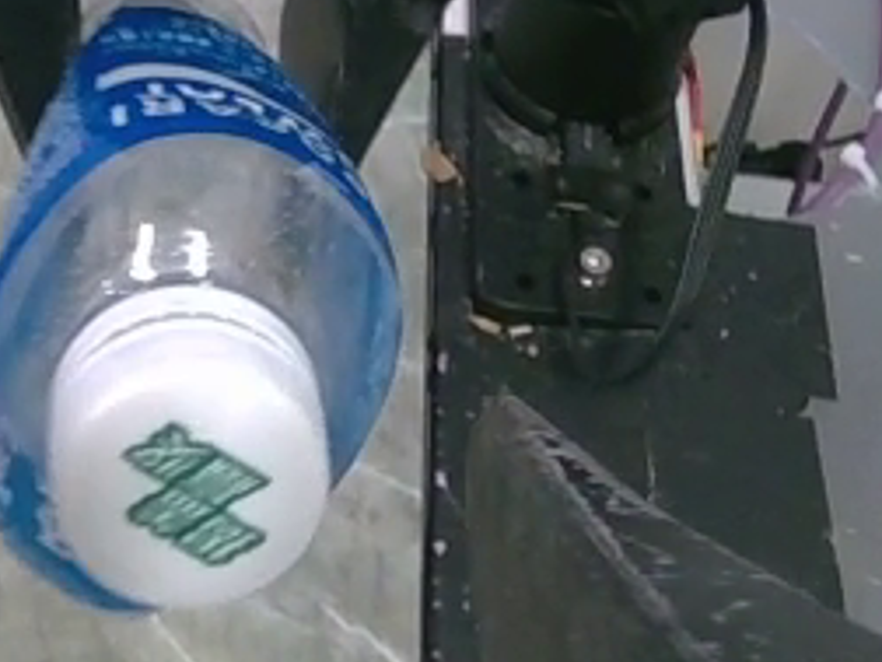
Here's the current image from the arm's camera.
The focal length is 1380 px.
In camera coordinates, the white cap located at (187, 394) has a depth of 5 inches.
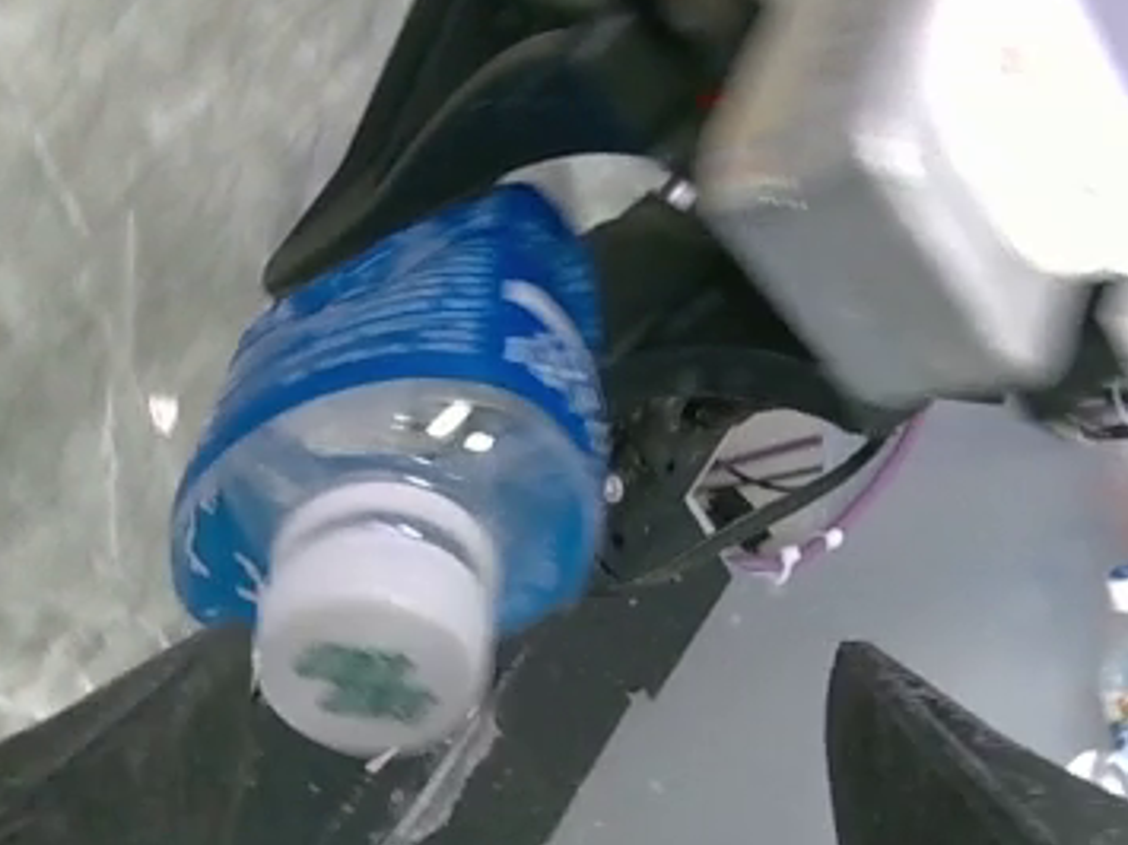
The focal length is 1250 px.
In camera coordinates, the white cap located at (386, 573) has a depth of 6 inches.
